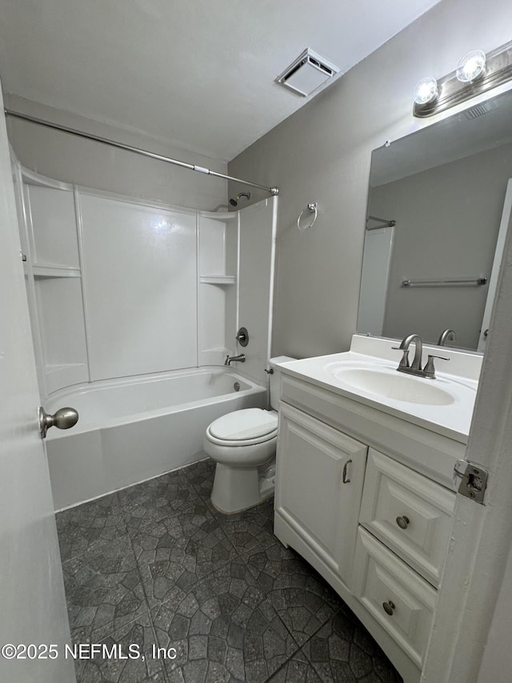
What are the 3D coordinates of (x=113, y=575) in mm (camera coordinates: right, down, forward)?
(-608, 995, 1172)

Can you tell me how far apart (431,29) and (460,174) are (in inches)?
23.8

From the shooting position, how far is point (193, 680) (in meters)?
0.87

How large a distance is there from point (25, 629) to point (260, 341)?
6.41 ft

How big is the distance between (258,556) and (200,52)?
242cm

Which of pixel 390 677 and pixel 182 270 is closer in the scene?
pixel 390 677

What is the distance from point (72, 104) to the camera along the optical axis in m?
1.75

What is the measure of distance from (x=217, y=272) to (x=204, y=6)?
5.45ft

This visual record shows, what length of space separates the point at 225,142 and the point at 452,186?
1.73 m

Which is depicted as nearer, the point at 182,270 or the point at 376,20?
the point at 376,20

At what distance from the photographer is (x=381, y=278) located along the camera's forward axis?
137 centimetres

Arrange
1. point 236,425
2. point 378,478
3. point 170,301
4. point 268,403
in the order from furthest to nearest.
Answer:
point 170,301 > point 268,403 > point 236,425 > point 378,478

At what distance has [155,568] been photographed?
120 cm

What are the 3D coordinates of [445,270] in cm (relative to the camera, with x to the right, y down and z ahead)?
(79, -30, 115)

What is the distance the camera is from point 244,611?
1.05 m

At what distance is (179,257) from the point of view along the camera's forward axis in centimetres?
242

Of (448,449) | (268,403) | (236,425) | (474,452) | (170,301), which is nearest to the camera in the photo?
(474,452)

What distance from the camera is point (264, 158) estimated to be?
206cm

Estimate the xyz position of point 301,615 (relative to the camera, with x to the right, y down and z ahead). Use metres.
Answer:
(0.17, 1.04, 1.05)

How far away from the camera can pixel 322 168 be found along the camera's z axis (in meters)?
1.62

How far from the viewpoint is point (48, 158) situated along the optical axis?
1.84 m

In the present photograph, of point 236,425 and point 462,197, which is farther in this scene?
point 236,425

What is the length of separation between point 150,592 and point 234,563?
0.35 metres
